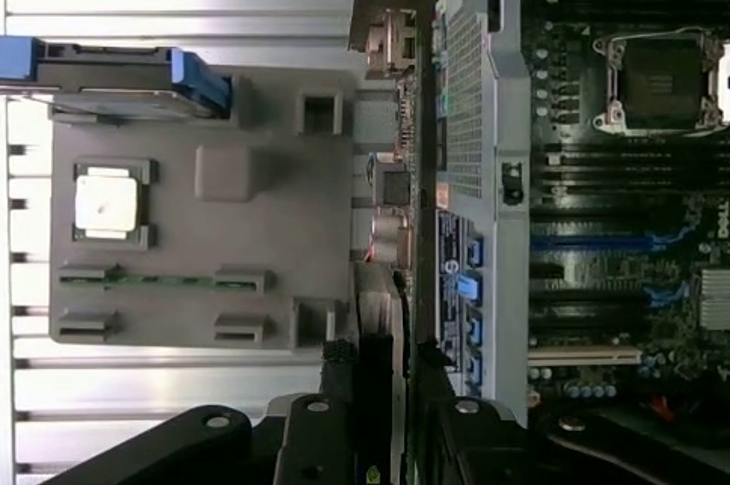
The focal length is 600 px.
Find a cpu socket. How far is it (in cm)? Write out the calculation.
Pixel: (662, 74)
Opposite edges: (607, 82), (717, 82)
Apparent span = 717 - 607 = 110 px
Physical span ≈ 8.1 cm
Distance = focal length × physical span / apparent span = 600 × 8.1 / 110 = 44.2 cm
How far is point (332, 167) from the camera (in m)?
0.44
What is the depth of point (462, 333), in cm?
43.3
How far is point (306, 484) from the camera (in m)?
0.08
